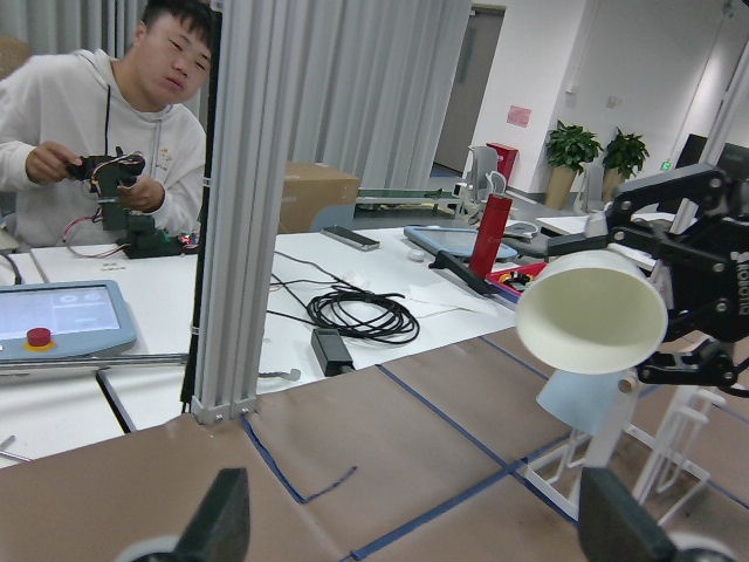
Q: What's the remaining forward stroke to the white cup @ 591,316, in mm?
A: 219 millimeters
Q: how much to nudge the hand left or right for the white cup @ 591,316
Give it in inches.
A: Right by 5.3 inches
